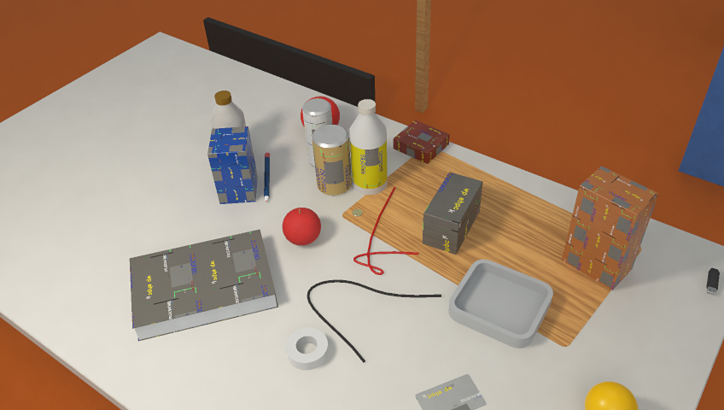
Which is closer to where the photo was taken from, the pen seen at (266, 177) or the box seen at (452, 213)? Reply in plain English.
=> Looks like the box.
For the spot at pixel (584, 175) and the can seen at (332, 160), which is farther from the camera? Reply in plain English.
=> The spot at pixel (584, 175).
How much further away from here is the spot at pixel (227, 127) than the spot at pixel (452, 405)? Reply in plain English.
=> Estimated 1.1 feet.
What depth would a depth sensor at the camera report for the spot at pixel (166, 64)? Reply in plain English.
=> About 5.4 feet from the camera.
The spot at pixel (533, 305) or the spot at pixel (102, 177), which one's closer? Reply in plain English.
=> the spot at pixel (533, 305)
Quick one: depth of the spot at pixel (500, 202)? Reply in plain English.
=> The spot at pixel (500, 202) sits about 4.1 feet away.
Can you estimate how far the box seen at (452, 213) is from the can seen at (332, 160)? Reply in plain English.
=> 0.8 feet
